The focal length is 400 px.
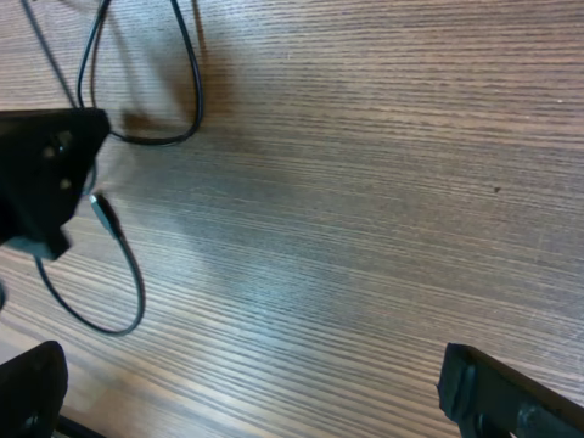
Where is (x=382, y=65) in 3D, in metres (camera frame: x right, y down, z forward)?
(0.045, -0.078, 0.203)

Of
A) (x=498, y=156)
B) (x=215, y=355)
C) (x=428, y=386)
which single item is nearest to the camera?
(x=498, y=156)

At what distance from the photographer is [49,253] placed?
0.190 meters

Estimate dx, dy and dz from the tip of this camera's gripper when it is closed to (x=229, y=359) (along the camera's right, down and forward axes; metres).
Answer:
(-0.042, 0.078, 0.217)

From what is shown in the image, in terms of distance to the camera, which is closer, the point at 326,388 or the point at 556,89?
the point at 556,89

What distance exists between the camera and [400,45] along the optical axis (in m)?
0.197

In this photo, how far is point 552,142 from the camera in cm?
18.9

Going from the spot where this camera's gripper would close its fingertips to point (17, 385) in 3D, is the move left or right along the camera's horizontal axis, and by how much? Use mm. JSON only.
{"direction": "left", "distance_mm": 45}

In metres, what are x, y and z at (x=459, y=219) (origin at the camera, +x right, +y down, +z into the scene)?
(0.087, 0.000, 0.214)

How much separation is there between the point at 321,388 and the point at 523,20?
248 millimetres

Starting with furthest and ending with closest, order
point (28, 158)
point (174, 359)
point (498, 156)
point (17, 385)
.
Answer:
point (174, 359) > point (498, 156) > point (28, 158) > point (17, 385)

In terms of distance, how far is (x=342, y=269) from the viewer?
249 mm

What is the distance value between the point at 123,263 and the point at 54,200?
13.4cm

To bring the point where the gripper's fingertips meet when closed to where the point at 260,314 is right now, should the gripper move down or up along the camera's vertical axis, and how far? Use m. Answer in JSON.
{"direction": "down", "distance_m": 0.034}

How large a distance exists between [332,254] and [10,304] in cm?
38.4

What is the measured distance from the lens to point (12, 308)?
0.414 meters

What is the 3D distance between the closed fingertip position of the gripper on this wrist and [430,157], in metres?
0.154

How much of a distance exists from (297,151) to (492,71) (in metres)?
0.104

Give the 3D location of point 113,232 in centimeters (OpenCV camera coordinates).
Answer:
(-14.5, 1.2, 31.0)

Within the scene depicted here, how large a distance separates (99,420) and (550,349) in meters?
0.434

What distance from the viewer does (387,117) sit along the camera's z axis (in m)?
0.210

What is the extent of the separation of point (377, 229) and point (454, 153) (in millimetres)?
57

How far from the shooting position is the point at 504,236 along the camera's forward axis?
209mm

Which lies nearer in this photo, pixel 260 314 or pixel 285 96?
pixel 285 96

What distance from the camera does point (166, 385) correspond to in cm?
35.3

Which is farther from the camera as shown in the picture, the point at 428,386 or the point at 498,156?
the point at 428,386

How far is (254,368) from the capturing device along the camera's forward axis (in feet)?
0.998
